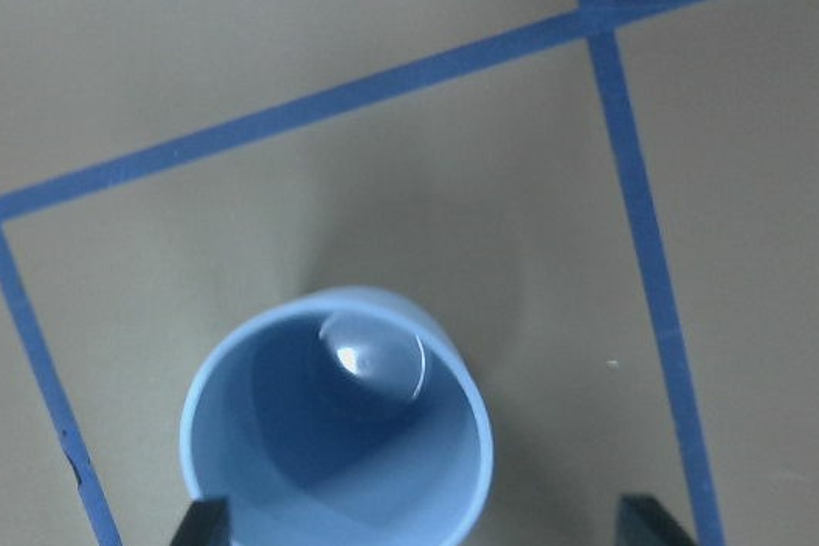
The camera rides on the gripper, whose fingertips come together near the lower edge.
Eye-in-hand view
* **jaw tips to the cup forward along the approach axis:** 0.118 meters
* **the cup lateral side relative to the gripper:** left
